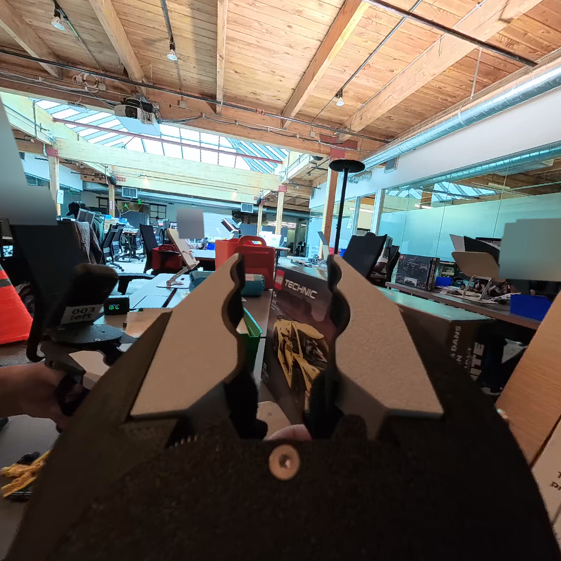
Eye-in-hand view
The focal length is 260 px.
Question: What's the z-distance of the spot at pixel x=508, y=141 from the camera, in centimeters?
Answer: 339.3 centimeters

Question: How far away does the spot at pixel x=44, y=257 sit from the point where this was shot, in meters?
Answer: 1.218 meters

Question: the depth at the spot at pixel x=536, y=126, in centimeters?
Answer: 310.8 centimeters

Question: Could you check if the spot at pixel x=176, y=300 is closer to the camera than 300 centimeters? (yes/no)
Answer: yes

